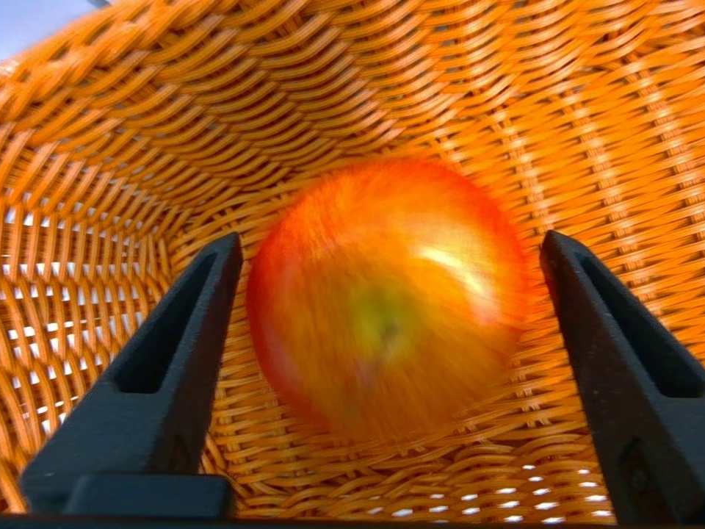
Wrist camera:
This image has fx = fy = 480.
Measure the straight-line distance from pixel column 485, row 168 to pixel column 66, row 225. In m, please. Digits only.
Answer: 0.152
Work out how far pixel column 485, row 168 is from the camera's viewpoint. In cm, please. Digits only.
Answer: 17.1
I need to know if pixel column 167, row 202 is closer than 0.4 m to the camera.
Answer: yes
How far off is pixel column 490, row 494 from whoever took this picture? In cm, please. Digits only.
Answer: 16.0
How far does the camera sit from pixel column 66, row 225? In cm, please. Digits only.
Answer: 17.0
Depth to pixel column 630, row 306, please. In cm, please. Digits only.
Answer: 9.3
